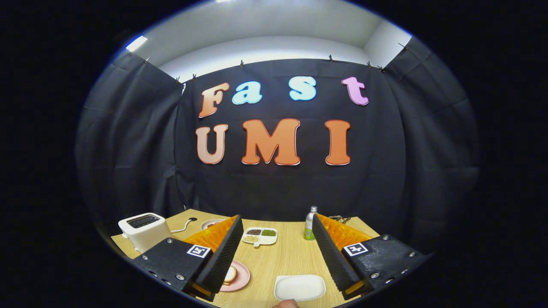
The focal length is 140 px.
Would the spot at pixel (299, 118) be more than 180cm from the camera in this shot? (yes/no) no
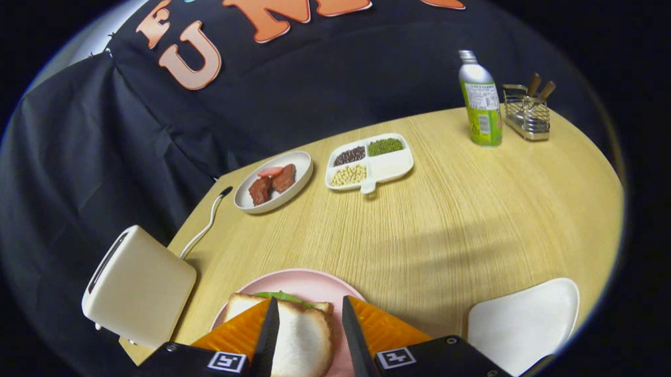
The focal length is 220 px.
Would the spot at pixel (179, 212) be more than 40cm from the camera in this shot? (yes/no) yes
